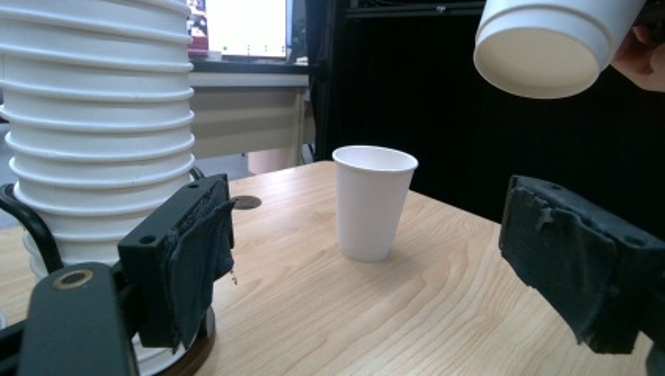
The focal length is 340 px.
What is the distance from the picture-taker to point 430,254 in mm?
393

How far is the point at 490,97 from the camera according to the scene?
3.675ft

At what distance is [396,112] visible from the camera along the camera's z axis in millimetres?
1435

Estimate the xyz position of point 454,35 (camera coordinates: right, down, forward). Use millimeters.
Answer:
(423, -532, 1177)

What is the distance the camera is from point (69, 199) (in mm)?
159

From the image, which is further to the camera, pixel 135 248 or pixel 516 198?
pixel 516 198

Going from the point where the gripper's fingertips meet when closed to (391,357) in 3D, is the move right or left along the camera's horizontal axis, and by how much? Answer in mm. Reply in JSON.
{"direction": "right", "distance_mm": 34}

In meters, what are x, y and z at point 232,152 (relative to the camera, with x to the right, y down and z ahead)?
(-0.525, -0.187, 1.801)

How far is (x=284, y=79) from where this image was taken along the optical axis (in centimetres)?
168.3

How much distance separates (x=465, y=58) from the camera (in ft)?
3.820

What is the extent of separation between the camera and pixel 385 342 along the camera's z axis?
0.266 metres

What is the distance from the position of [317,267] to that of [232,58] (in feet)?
6.245

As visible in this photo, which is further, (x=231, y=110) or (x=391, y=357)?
(x=231, y=110)

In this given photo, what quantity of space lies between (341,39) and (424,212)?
119.7 cm

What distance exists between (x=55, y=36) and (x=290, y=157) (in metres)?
1.992

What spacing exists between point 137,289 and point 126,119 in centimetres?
12.2

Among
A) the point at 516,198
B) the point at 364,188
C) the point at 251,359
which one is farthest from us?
the point at 364,188

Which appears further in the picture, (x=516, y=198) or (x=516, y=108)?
(x=516, y=108)

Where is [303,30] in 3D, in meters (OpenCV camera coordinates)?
(-0.171, -0.938, 2.017)

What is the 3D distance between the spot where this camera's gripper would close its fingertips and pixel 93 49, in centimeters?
13.1

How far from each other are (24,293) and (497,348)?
0.395 m

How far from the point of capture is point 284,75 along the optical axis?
1681 millimetres

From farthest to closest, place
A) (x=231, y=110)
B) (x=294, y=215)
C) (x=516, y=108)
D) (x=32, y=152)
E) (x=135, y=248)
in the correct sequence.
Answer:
(x=231, y=110), (x=516, y=108), (x=294, y=215), (x=32, y=152), (x=135, y=248)

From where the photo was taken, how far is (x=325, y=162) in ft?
2.270

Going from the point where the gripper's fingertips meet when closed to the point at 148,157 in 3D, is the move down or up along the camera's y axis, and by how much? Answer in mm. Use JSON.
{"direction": "up", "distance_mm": 23}

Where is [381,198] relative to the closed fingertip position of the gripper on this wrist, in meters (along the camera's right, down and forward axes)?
(0.039, 0.002, 0.219)
